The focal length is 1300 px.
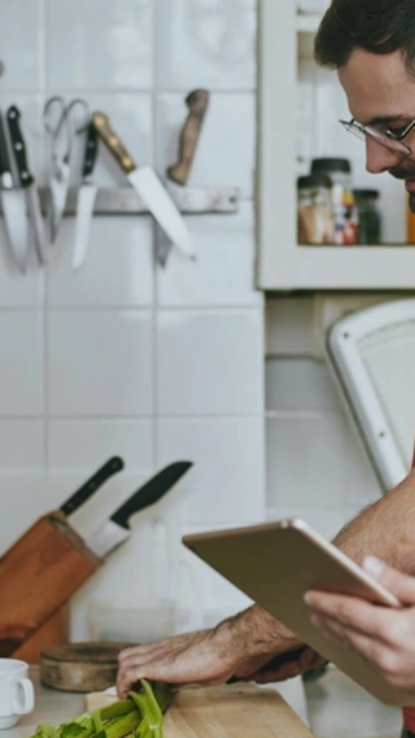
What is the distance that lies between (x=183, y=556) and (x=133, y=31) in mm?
830

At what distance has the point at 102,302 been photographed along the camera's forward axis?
2.05m

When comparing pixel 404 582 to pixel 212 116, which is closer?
pixel 404 582

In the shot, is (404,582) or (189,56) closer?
(404,582)

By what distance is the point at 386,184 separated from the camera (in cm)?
218

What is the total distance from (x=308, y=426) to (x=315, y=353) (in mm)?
141

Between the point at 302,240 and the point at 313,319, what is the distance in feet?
0.62

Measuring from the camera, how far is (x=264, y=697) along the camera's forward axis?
58.4 inches

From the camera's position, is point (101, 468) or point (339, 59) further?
point (101, 468)

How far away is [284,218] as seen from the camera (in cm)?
197

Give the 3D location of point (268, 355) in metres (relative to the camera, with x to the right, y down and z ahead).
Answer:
(0.10, -0.02, 2.20)

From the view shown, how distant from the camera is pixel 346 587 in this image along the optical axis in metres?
0.92

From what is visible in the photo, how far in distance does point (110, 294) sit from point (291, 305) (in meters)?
0.33

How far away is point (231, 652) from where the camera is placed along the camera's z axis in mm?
1377

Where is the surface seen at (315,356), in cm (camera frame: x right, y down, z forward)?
(18, -2, 215)

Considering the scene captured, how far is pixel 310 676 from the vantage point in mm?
1939

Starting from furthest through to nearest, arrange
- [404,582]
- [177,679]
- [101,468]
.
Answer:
[101,468] → [177,679] → [404,582]

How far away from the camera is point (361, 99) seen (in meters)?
1.43

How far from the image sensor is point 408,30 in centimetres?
136

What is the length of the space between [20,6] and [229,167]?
415mm

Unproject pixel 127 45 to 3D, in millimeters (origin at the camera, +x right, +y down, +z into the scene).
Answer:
(-126, -513, 2057)

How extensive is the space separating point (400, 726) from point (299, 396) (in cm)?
64

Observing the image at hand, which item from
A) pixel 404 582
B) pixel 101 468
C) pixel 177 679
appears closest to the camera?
pixel 404 582
